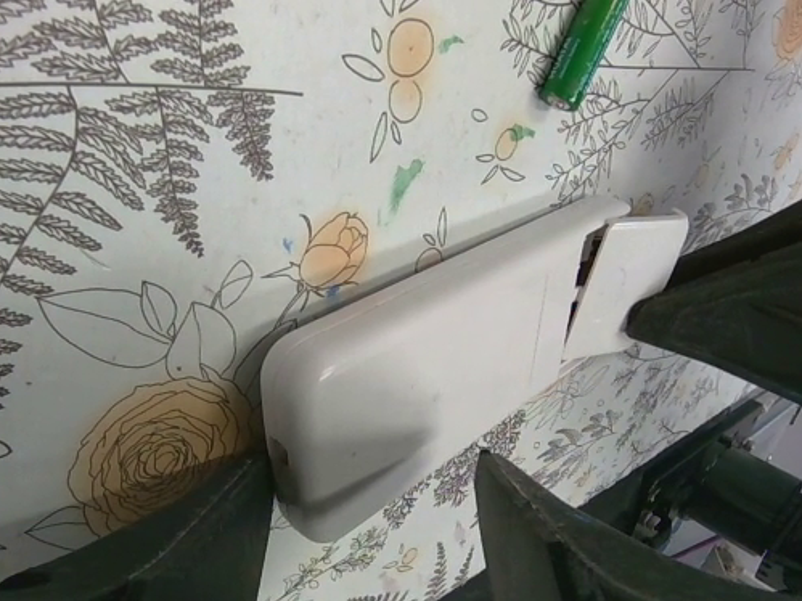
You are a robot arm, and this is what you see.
What is the remaining forward travel for the fingers to reach the green battery? In millimeters, please. A rough figure will do.
81 mm or so.
pointing line of jaws within 39 mm of the green battery
No
